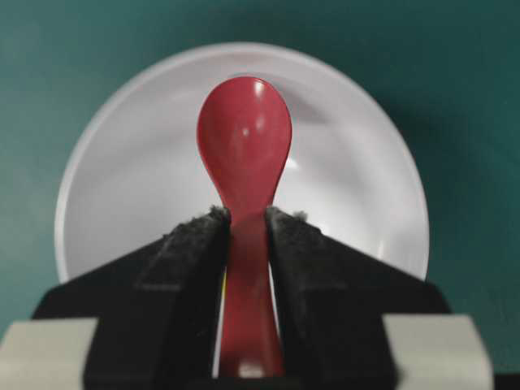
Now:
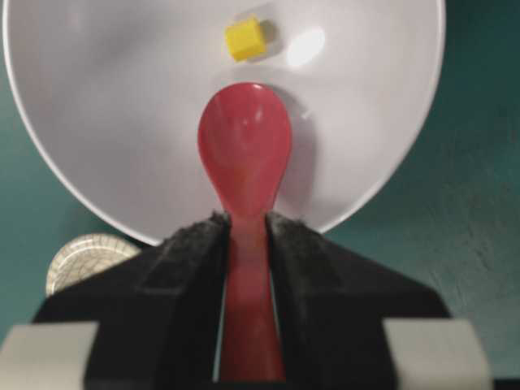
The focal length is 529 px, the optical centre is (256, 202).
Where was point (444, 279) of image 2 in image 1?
out of view
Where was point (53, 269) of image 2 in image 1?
out of view
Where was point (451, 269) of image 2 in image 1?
out of view
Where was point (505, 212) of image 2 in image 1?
out of view
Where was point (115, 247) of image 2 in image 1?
out of view
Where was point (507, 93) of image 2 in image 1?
[484, 293]
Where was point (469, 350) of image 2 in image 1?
on the gripper
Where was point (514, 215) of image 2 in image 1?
out of view
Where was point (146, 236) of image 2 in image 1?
out of view
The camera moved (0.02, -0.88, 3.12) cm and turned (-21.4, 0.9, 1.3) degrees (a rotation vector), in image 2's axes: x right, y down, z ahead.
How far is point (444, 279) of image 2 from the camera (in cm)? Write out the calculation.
Same point in image 1: out of view, so can't triangulate
Depth: about 24.2 cm
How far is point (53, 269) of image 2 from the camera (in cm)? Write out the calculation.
Same point in image 1: out of view, so can't triangulate
Depth: about 25.4 cm
